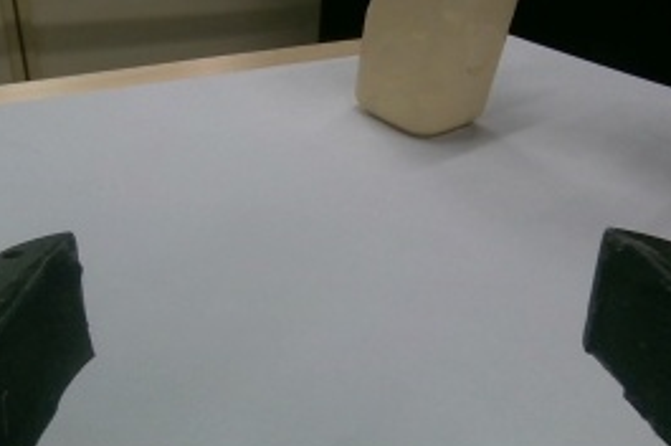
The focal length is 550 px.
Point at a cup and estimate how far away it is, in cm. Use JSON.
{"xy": [439, 19], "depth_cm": 34.6}
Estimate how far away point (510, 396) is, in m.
0.207
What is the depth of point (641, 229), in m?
0.318
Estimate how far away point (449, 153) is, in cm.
38.2
